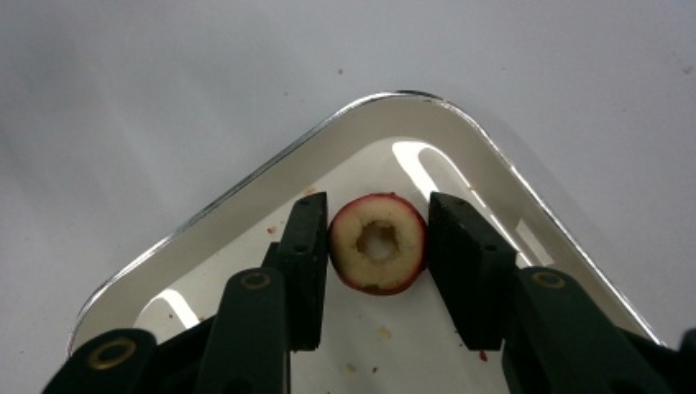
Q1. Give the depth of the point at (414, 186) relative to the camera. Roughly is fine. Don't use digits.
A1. Twelve centimetres.

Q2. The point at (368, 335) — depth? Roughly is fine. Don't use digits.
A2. Eleven centimetres.

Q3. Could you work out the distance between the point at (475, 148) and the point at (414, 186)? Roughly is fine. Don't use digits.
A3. Two centimetres.

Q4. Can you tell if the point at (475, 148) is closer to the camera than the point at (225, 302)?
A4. No.

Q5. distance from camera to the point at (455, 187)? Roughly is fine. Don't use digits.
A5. Twelve centimetres.

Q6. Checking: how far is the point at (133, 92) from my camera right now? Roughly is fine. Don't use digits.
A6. Fifteen centimetres.

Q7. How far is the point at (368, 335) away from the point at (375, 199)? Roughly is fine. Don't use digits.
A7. Four centimetres.

